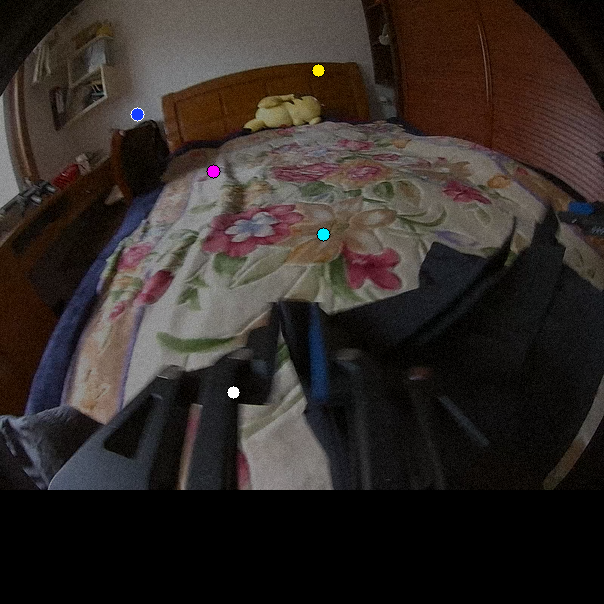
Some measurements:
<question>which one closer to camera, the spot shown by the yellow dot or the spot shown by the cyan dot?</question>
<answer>The spot shown by the cyan dot</answer>
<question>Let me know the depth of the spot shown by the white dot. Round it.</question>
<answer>~2 inches</answer>
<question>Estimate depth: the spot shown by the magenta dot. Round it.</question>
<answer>~33 inches</answer>
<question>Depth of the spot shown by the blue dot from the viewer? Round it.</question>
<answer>~44 inches</answer>
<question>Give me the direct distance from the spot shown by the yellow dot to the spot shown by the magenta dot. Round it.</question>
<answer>~44 inches</answer>
